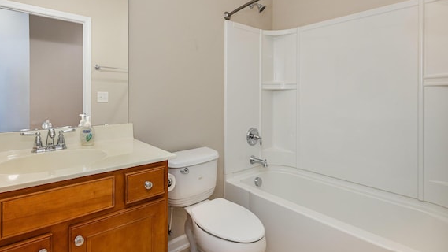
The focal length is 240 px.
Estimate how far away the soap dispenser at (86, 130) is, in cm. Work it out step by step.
Opposite edges: (87, 115), (87, 146)
Physical size ~ 17.2 cm
Apparent size = 146 - 115 = 31 px
Distance from the camera = focal length * physical size / apparent size = 240 * 17.2 / 31 = 133.2 cm
